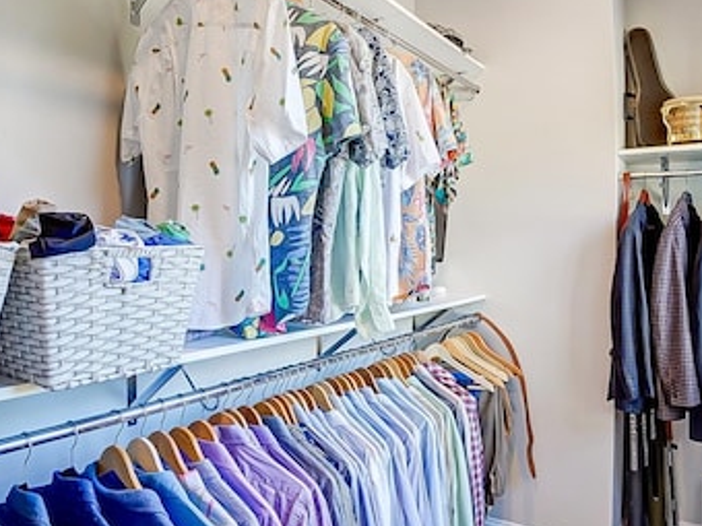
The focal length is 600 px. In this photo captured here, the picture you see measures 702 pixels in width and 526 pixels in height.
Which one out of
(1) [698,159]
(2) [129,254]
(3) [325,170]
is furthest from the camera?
(1) [698,159]

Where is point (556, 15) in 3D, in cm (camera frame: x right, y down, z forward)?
(83, -101, 242)

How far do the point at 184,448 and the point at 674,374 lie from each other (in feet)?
5.67

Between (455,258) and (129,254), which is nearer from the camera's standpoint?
(129,254)

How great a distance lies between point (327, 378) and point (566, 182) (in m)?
1.27

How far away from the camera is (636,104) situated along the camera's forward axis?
2.49m

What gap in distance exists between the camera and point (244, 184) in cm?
127

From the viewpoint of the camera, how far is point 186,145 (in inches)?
50.9

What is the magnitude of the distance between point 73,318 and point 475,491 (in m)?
1.41

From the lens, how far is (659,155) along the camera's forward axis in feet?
7.93

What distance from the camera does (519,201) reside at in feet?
8.30

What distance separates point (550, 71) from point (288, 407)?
1.76 meters

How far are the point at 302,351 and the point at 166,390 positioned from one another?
0.57 metres

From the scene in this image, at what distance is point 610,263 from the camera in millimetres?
2361

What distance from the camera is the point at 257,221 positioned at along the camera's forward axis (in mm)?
1306

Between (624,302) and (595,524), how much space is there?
0.90 metres

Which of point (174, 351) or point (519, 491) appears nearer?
point (174, 351)

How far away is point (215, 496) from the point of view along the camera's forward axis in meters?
1.15

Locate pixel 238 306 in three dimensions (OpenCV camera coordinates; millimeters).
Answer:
(-249, 94, 1312)

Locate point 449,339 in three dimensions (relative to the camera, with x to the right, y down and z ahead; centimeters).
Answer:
(39, 30, 241)

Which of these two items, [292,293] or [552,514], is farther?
[552,514]

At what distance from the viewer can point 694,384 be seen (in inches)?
83.1

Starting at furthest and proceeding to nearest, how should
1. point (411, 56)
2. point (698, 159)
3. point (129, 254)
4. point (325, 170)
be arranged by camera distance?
point (698, 159) > point (411, 56) > point (325, 170) > point (129, 254)
